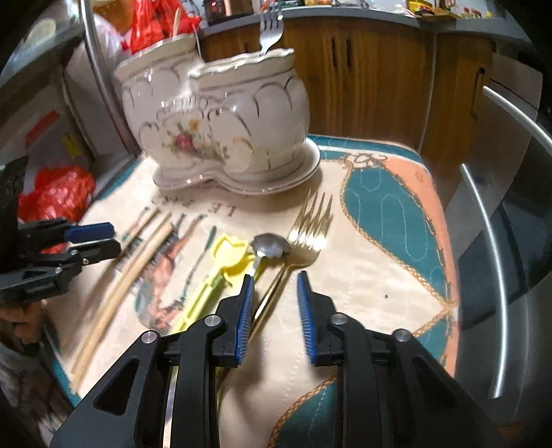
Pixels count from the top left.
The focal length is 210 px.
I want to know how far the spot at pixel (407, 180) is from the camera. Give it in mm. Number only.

177

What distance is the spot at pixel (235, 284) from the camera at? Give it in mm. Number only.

137

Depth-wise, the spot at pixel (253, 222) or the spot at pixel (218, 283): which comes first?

spot at pixel (218, 283)

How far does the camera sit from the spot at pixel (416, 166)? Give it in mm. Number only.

191

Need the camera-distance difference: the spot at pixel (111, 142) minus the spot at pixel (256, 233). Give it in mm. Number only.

460

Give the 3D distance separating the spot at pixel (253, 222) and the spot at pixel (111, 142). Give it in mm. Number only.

874

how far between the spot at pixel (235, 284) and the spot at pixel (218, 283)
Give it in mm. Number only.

12

